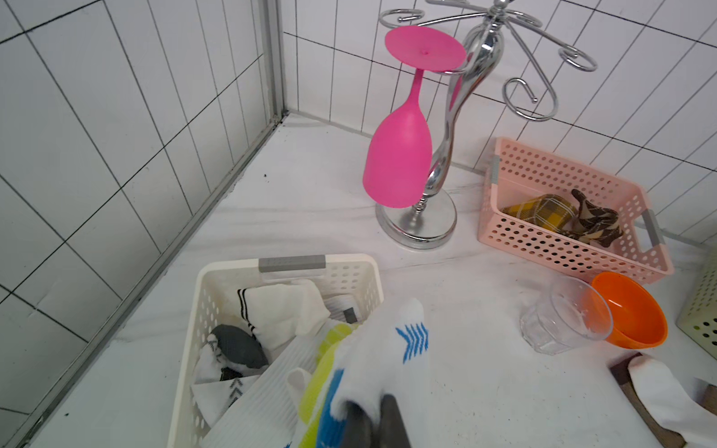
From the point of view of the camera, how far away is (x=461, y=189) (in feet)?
1.956

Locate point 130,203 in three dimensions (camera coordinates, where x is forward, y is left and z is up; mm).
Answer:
(432, 316, 27)

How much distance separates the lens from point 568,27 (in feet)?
1.579

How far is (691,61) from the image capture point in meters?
0.465

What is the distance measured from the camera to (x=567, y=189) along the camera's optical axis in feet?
2.054

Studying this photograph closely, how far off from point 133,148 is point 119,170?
0.034 metres

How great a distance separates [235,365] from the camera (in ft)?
1.102

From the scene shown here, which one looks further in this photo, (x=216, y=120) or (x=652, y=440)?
(x=216, y=120)

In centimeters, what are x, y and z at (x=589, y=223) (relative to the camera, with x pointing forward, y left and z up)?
(53.6, -41.6, 0.1)

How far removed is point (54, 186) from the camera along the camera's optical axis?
13.14 inches

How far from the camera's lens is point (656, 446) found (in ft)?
1.213

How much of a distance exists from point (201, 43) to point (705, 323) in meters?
0.880

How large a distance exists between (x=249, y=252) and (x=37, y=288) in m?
0.223

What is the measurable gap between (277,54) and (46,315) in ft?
1.789

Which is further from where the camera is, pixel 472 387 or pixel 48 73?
pixel 472 387

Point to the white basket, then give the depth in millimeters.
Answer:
[209,293], 350 millimeters

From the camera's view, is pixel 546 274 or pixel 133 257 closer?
pixel 133 257

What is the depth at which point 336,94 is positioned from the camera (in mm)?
671

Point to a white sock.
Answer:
[391, 354]
